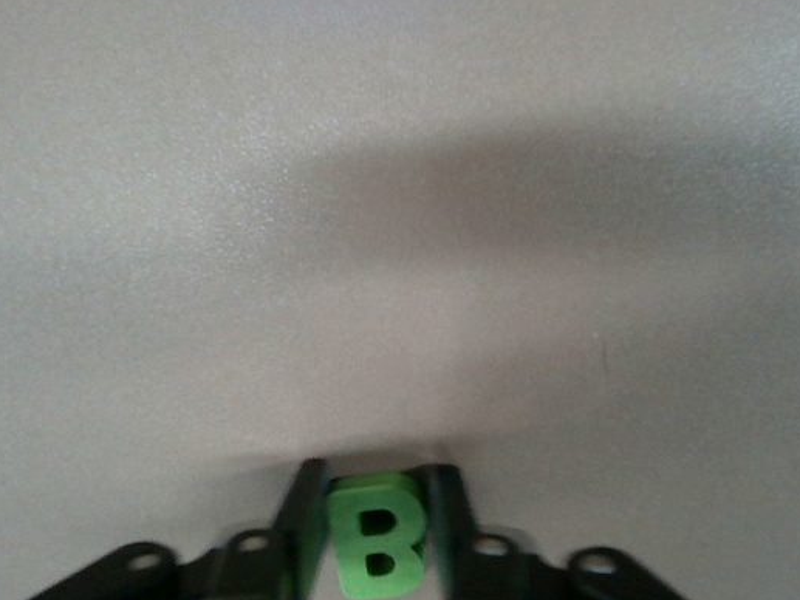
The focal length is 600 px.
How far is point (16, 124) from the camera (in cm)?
14.4
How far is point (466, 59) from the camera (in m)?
0.14
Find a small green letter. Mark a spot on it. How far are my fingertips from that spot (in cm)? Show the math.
Where the fingertips would meet: pixel (380, 516), depth ≈ 16.4 cm
Small green letter: pixel (376, 515), depth ≈ 15.4 cm
Ahead = object depth - fingertip depth = 15.4 - 16.4 = -1.0 cm
Right of the fingertips ≈ 0.0 cm
Down from the fingertips ≈ -0.4 cm
Distance = √(ahead² + right² + down²) = √((-1.0)² + 0.0² + (-0.4)²) = 1.1 cm
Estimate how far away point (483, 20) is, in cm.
13.6
